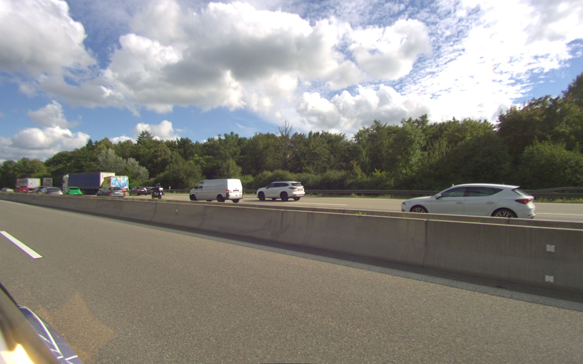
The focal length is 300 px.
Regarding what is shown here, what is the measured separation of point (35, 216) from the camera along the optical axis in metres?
16.8

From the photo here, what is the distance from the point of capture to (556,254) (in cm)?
423

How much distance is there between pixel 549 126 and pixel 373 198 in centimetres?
1931

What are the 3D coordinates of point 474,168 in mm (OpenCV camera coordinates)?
(18273, -1150, 29546)

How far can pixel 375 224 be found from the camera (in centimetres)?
603

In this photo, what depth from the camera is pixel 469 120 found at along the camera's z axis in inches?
2782

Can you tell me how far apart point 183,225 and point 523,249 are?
9.32 m

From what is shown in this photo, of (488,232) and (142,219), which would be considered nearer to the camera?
(488,232)

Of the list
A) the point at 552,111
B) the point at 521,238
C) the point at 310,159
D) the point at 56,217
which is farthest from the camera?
the point at 310,159

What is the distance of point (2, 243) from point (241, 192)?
16.2m

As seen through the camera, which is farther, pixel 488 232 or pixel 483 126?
pixel 483 126

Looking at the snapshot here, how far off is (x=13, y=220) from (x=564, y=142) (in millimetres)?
41447

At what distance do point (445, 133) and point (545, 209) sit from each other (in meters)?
59.6

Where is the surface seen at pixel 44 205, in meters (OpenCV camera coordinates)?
(-19.57, 1.91, 24.47)

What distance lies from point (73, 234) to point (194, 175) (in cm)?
5676

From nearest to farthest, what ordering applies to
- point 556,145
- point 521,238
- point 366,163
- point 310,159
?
point 521,238, point 556,145, point 366,163, point 310,159

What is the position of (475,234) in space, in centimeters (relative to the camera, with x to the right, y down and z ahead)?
(306, 84, 492)

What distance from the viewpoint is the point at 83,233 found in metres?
9.87

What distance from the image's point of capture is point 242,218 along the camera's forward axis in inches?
344

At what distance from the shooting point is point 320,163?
234ft

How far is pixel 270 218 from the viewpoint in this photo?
7.94m

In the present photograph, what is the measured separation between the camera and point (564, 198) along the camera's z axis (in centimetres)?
929

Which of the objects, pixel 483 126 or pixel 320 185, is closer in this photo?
pixel 320 185
